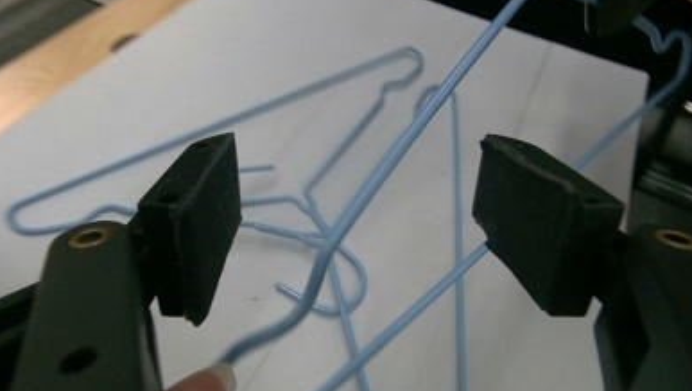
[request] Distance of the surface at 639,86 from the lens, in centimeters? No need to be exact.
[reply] 43 cm.
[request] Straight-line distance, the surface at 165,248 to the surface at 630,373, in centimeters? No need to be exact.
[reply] Approximately 9 cm.
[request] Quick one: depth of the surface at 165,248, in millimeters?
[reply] About 76 mm from the camera.
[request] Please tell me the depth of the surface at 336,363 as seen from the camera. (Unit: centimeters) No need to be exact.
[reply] Somewhere near 25 cm.
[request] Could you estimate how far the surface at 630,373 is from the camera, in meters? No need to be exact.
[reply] Depth: 0.07 m.
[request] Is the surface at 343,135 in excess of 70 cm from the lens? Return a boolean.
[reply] false
